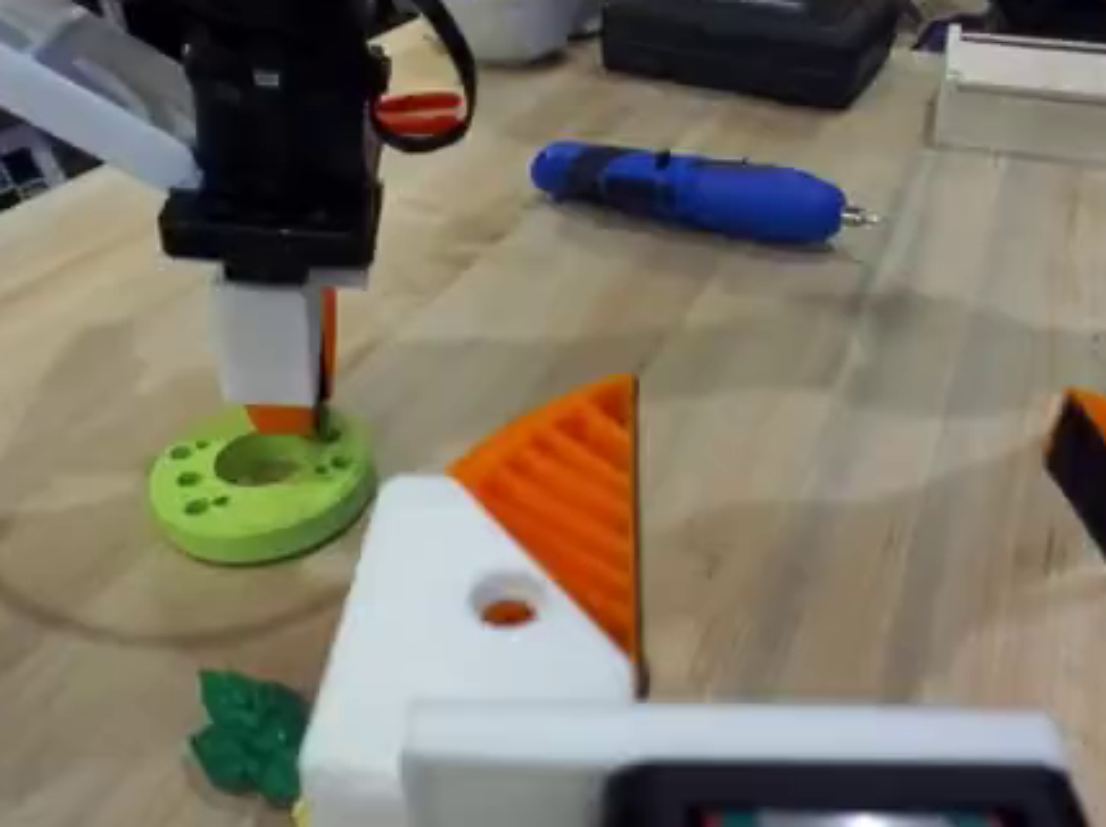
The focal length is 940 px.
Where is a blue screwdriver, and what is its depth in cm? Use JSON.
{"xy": [769, 204], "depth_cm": 57.0}
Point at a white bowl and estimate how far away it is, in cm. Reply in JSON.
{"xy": [516, 27], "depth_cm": 81.6}
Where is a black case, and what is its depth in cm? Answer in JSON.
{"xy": [779, 45], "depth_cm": 76.6}
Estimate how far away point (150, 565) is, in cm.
37.6
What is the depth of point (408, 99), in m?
0.765
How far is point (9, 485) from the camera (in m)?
0.412
